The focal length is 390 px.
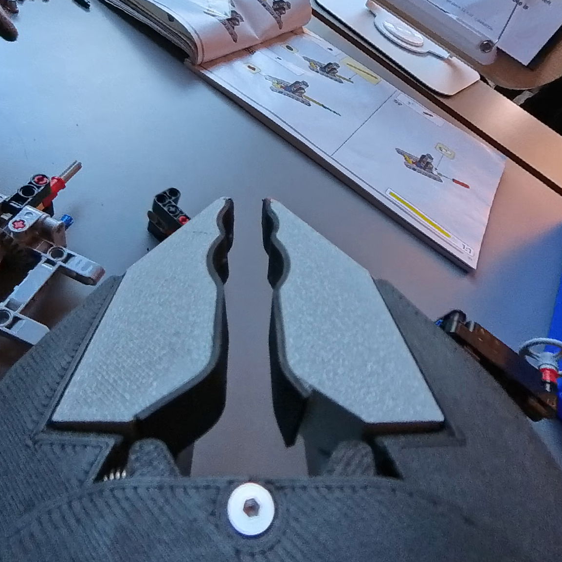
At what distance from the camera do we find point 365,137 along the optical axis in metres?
0.332

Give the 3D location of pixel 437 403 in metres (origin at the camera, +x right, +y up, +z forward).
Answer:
(0.026, -0.020, 0.072)

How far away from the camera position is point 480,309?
0.911ft

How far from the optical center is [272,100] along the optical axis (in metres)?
0.304

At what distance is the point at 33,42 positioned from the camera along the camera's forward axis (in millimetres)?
238

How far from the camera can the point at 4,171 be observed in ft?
0.599

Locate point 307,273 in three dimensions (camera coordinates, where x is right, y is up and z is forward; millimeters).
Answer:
(6, 3, 99)

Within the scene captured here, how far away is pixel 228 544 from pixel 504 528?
0.036m

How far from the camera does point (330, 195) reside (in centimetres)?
27.9

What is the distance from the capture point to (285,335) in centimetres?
8.2

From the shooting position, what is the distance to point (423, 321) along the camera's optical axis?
88 millimetres

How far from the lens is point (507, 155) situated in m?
0.450

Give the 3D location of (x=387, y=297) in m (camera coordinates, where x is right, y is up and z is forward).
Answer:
(0.024, -0.003, 0.093)
